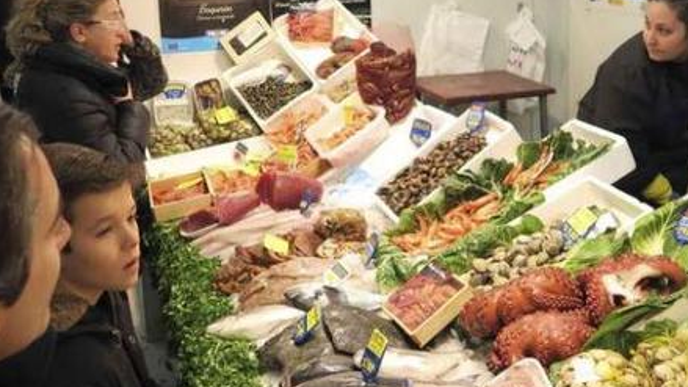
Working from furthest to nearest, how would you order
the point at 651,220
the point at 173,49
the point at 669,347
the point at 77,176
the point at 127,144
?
1. the point at 173,49
2. the point at 127,144
3. the point at 651,220
4. the point at 669,347
5. the point at 77,176

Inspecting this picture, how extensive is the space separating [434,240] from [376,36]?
124 inches

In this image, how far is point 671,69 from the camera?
3.80 meters

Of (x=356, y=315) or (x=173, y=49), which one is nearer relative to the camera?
(x=356, y=315)

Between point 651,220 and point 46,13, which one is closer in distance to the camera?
point 651,220

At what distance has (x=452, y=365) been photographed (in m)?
2.40

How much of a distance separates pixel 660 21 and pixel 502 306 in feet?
5.92

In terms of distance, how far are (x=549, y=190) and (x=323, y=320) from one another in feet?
3.35

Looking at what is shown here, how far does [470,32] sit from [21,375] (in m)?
5.34

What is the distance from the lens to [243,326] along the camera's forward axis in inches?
107

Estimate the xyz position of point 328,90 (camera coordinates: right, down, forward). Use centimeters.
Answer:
(-9, -58, 498)

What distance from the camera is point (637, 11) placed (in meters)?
5.68

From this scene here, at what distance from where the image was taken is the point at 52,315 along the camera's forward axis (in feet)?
6.00

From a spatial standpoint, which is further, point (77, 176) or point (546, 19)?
point (546, 19)

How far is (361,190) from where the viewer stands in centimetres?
390

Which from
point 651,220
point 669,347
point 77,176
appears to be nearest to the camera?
point 77,176

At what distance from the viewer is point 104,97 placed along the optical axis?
3.51 metres

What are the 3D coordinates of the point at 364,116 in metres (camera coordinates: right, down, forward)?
(0.10, -0.39, 4.47)

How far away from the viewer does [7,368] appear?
152cm

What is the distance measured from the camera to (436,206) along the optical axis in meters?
3.40

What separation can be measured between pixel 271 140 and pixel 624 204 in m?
2.25

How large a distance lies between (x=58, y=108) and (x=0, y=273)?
238 cm

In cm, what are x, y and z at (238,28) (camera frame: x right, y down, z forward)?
(-69, -108, 581)
